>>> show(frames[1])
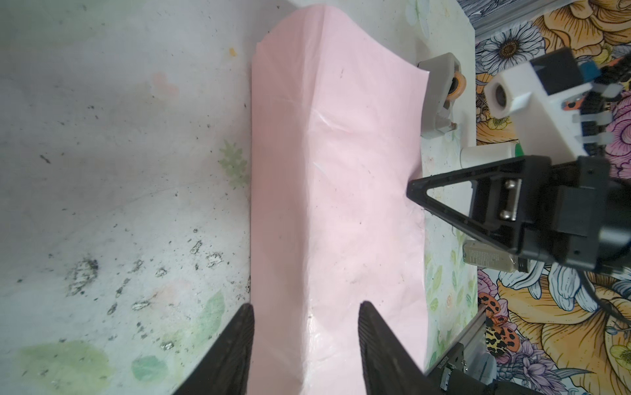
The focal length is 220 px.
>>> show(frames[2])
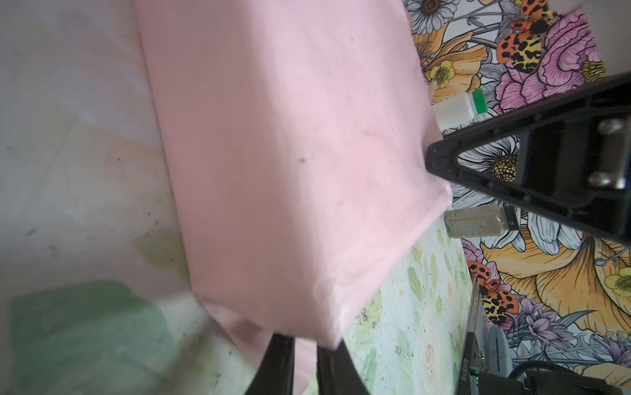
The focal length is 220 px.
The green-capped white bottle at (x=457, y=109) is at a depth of 39.6 centimetres.
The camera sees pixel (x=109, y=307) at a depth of 7.6 centimetres.
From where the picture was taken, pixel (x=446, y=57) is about 56.2 centimetres away.
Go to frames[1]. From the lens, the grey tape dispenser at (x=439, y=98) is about 35.3 centimetres away.
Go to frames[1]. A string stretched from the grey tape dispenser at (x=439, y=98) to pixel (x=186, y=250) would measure 39.6 centimetres.
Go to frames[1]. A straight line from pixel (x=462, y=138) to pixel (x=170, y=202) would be 60.1 centimetres long.
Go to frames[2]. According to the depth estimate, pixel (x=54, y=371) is 6.5 centimetres from the camera.
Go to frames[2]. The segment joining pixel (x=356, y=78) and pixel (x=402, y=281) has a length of 23.9 centimetres.
